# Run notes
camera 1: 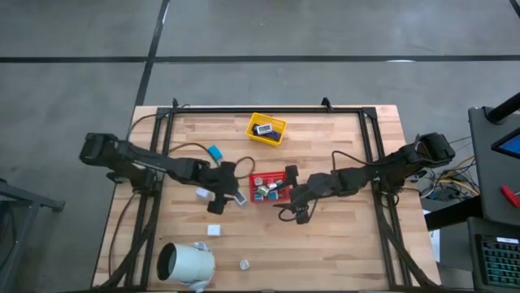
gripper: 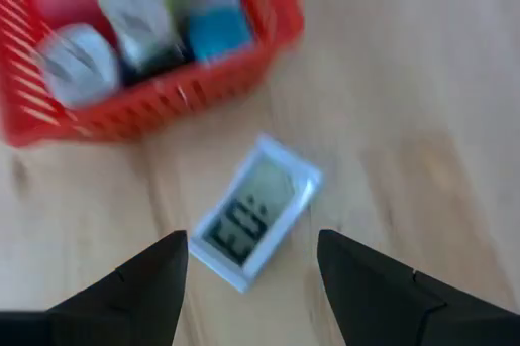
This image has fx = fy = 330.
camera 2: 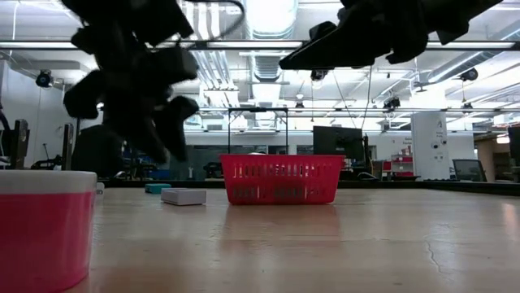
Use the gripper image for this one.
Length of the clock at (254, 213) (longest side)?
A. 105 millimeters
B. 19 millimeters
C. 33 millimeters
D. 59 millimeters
D
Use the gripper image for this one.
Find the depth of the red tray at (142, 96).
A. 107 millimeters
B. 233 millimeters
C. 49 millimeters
A
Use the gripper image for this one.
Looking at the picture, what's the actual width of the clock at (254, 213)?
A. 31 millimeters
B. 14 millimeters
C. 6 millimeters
A
